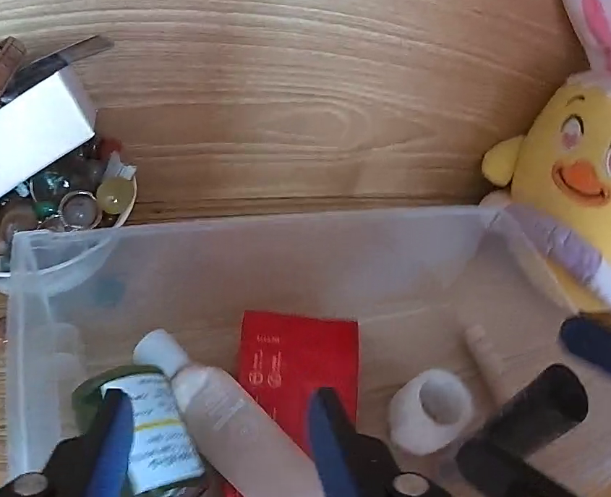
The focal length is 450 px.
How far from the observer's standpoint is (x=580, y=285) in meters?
0.258

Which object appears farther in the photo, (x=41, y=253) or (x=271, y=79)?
(x=271, y=79)

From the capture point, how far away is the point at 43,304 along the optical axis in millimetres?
167

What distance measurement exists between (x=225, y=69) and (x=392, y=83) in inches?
4.51

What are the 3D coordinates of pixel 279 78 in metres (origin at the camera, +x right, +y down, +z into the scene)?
(-0.013, -0.105, 0.260)

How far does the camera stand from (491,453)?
0.369 feet

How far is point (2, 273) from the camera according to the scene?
0.159 meters

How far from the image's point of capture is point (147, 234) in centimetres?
16.8

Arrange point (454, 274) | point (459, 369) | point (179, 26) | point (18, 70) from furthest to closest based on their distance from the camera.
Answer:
point (454, 274), point (459, 369), point (179, 26), point (18, 70)

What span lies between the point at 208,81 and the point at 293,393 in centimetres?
18.0

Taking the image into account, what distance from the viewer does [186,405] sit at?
171 millimetres

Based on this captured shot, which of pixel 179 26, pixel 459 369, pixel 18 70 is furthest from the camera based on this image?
pixel 459 369

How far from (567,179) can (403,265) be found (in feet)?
0.482

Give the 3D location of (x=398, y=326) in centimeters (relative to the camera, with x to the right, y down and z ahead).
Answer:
(5.8, 4.6, 26.5)

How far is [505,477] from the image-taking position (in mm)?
106

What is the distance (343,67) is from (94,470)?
0.855 feet

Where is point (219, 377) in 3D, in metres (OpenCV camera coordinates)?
(-0.036, 0.055, 0.181)

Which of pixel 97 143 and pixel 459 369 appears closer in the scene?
pixel 97 143

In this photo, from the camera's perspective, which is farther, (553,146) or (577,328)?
(553,146)

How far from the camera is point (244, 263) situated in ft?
0.657

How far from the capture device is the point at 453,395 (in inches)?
8.11

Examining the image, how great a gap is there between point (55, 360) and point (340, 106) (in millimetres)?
231

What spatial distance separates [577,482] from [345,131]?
0.865 feet
